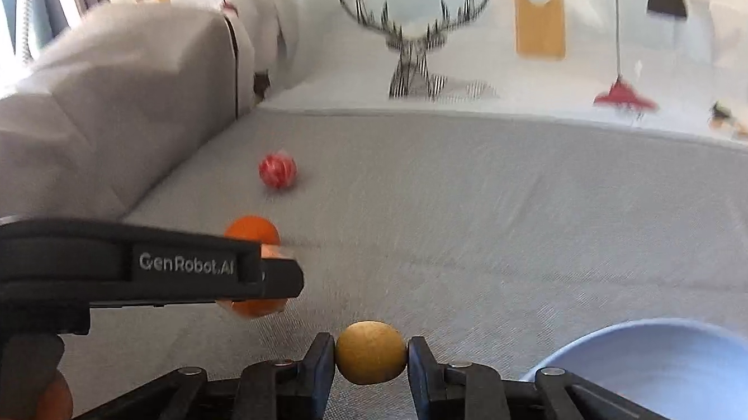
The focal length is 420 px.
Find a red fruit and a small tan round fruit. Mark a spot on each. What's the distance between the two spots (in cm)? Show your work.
Red fruit: pixel (278, 171), depth ≈ 32.9 cm
Small tan round fruit: pixel (371, 352), depth ≈ 12.8 cm
Offset in the image plane ≈ 12.1 cm
Depth offset = 32.9 − 12.8 = 20.1 cm
Straight-line distance = √(offset in the image plane² + depth offset²) = √(12.1² + 20.1²) = 23.5 cm
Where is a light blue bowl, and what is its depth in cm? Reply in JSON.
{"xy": [655, 347], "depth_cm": 16.8}
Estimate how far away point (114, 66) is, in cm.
28.0
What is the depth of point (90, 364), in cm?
22.2
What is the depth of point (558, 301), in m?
0.225
